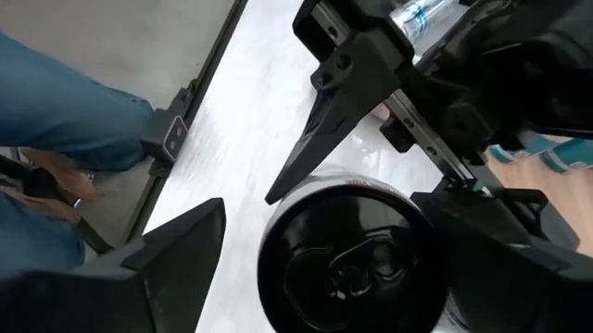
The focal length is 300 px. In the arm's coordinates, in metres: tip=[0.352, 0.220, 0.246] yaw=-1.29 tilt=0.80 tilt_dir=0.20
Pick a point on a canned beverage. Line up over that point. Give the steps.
Canned beverage: at (569, 158)
Spot straight below the gripper: (323, 217)
Offset right in the picture ≈ 0.330 m
Offset up in the picture ≈ 0.130 m
Picture right, in the arm's axes = (cos(yaw), sin(yaw)) = (cos(-1.29), sin(-1.29)) = (0.277, -0.961)
Picture up, in the arm's axes = (-sin(yaw), cos(yaw)) = (0.961, 0.277)
Move = offset right × picture right + offset up × picture up = 0.330 × (0.277, -0.961) + 0.130 × (0.961, 0.277) = (0.216, -0.281) m
Goal = tip + move = (0.352, 0.220) + (0.216, -0.281) = (0.568, -0.061) m
Length of the move = √(0.216² + (-0.281)²) = 0.354 m
Lined up to begin with (within 0.02 m)? 0.354 ≥ 0.02, so no
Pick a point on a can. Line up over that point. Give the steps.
Can: at (544, 142)
Spot straight below the gripper: (323, 217)
Offset right in the picture ≈ 0.270 m
Offset up in the picture ≈ 0.130 m
Picture right, in the arm's axes = (cos(yaw), sin(yaw)) = (cos(-1.29), sin(-1.29)) = (0.277, -0.961)
Picture up, in the arm's axes = (-sin(yaw), cos(yaw)) = (0.961, 0.277)
Move = offset right × picture right + offset up × picture up = 0.270 × (0.277, -0.961) + 0.130 × (0.961, 0.277) = (0.200, -0.223) m
Goal = tip + move = (0.352, 0.220) + (0.200, -0.223) = (0.552, -0.003) m
Length of the move = √(0.200² + (-0.223)²) = 0.300 m
Lined up to begin with (within 0.02 m)? 0.300 ≥ 0.02, so no
